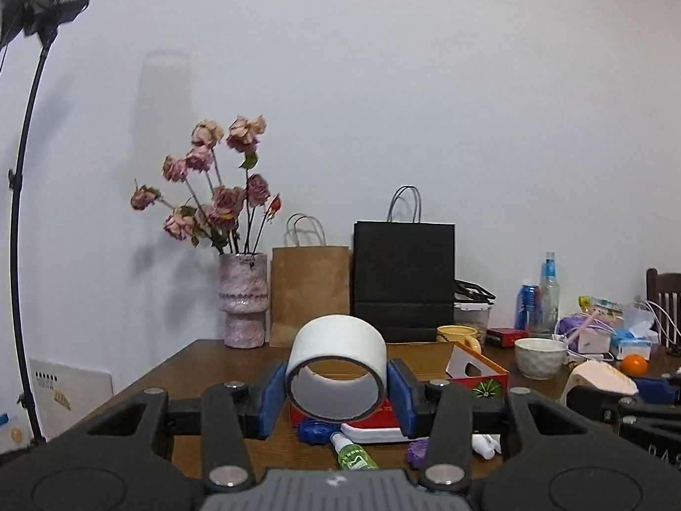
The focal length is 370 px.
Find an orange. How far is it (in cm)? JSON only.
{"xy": [632, 365], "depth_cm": 56.8}
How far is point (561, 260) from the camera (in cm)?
101.5
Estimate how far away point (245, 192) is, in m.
0.811
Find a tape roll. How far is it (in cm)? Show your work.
Location: (349, 338)
Endpoints: (287, 368), (385, 368)
Span in pixels = 385 − 287 = 98 px
Physical span ≈ 3.8 cm
Depth = focal length × physical span / span in pixels = 370 × 3.8 / 98 = 14.3 cm
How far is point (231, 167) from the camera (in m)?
0.988
